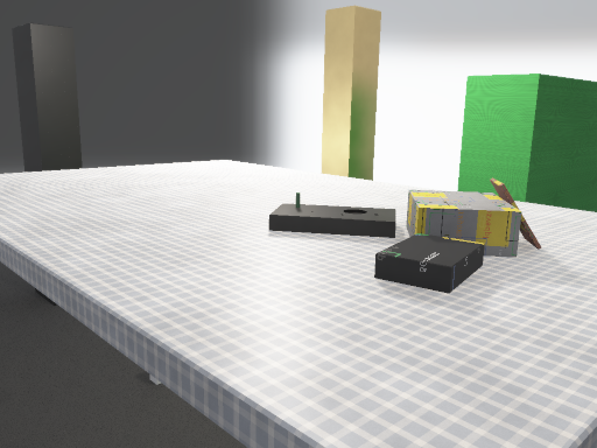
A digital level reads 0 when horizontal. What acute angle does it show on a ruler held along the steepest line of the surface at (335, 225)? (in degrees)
90
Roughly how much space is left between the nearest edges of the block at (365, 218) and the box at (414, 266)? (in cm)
7
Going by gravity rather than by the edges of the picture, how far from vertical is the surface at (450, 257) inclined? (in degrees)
90
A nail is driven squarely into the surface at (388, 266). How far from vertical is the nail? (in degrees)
90
